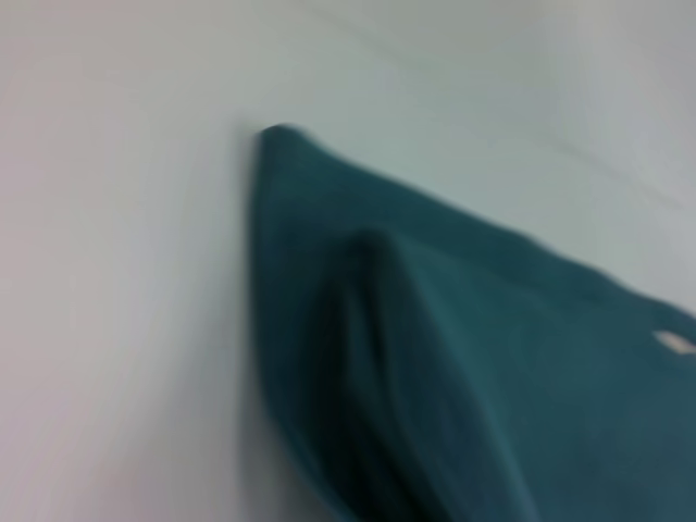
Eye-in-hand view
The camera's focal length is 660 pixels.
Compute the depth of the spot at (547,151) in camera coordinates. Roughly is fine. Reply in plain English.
Seen from the camera, the spot at (547,151) lies at a depth of 49 cm.
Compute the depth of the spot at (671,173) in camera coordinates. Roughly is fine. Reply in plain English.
Seen from the camera, the spot at (671,173) lies at a depth of 63 cm.
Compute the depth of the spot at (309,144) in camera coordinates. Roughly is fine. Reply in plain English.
Seen from the camera, the spot at (309,144) lies at a depth of 32 cm.
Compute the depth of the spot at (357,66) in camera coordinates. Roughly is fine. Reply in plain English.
Seen from the camera, the spot at (357,66) lies at a depth of 38 cm.
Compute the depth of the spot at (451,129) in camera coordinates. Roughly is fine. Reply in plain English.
Seen from the camera, the spot at (451,129) lies at a depth of 42 cm.
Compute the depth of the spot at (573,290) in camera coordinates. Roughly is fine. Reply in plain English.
Seen from the camera, the spot at (573,290) lies at a depth of 41 cm.
